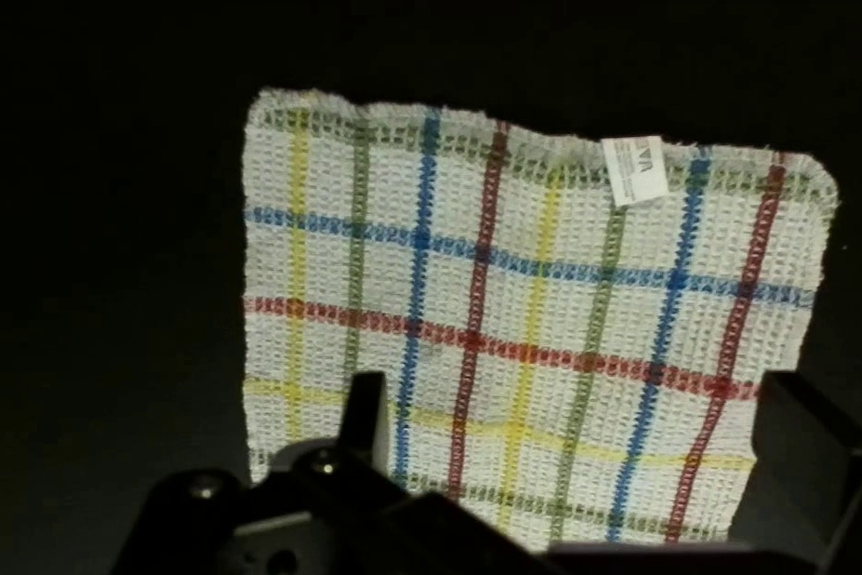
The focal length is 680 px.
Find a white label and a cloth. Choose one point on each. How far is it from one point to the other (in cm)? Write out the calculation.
White label: pixel (632, 152), depth ≈ 27.5 cm
Cloth: pixel (575, 324), depth ≈ 31.1 cm
Offset across the image ≈ 7.1 cm
Depth offset = 31.1 - 27.5 = 3.6 cm
Total distance = sqrt(offset across the image^2 + depth offset^2) = sqrt(7.1^2 + 3.6^2) = 8.0 cm
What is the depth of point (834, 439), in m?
0.128
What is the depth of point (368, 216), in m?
0.307
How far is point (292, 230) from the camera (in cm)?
31.6
